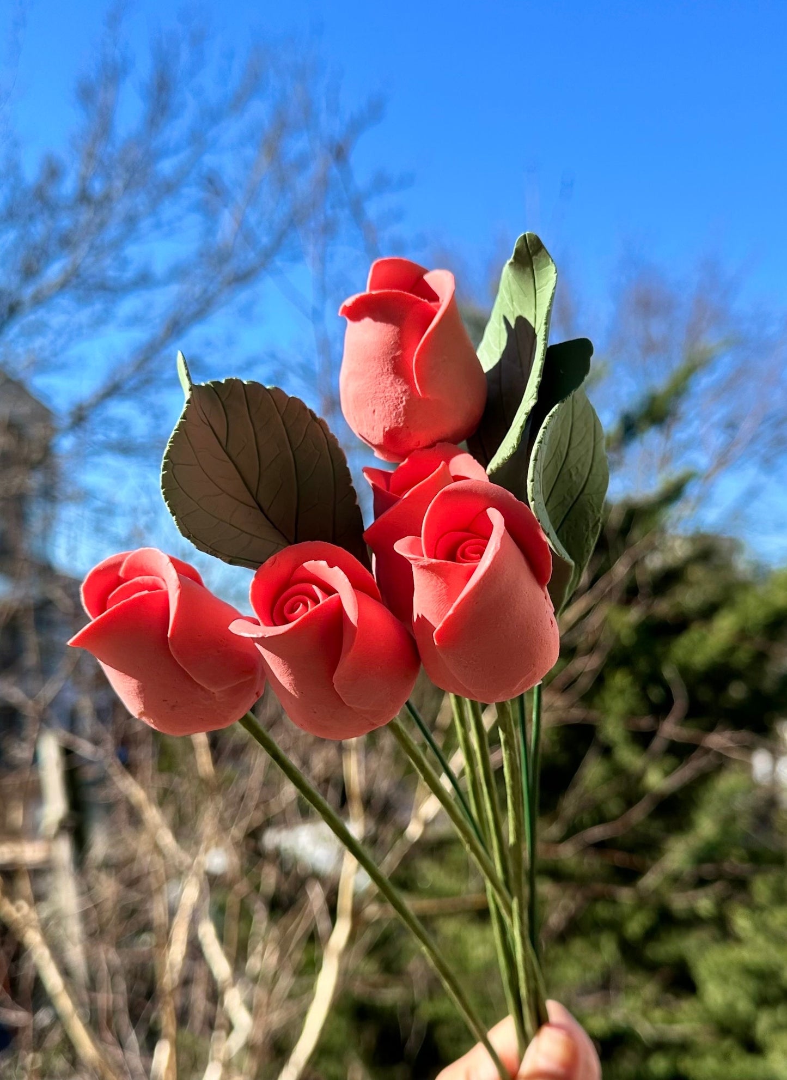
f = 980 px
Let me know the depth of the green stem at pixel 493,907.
32.6 cm
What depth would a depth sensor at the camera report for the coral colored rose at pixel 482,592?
23.7 cm
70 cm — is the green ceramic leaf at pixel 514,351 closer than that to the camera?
yes
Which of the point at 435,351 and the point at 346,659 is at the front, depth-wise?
the point at 346,659
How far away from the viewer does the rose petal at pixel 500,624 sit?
24.3 cm
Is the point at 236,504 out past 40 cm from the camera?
no
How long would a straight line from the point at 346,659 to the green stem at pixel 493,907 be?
13.0 cm
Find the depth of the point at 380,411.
30.4 cm
